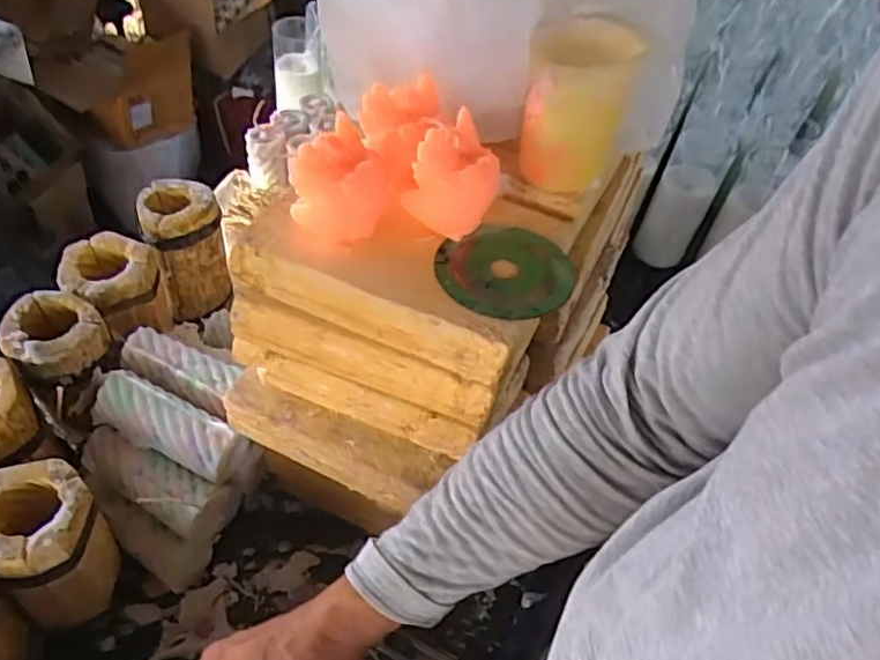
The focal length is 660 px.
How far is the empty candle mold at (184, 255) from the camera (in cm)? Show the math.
Edge pixels: (162, 179), (219, 310)
Actual span ≈ 16.9 cm
Span in pixels = √((219 − 162)² + (310 − 179)²) = 143 px
Distance from the camera = focal length × actual span / span in pixels = 660 × 16.9 / 143 = 78.0 cm
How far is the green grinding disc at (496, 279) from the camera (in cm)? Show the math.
Edge pixels: (435, 254), (573, 290)
Actual span ≈ 9.8 cm
Span in pixels = √((573 − 435)² + (290 − 254)²) = 143 px
Distance from the camera = focal length × actual span / span in pixels = 660 × 9.8 / 143 = 45.2 cm
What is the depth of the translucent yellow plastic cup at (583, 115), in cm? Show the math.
Edge pixels: (602, 17), (545, 190)
Actual span ≈ 13.1 cm
Span in pixels = √((602 − 545)² + (190 − 17)²) = 182 px
Distance from the camera = focal length × actual span / span in pixels = 660 × 13.1 / 182 = 47.5 cm
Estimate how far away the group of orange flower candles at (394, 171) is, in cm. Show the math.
Edge pixels: (288, 164), (500, 164)
Actual span ≈ 14.8 cm
Span in pixels = 500 − 288 = 212 px
Distance from the camera = focal length × actual span / span in pixels = 660 × 14.8 / 212 = 46.1 cm
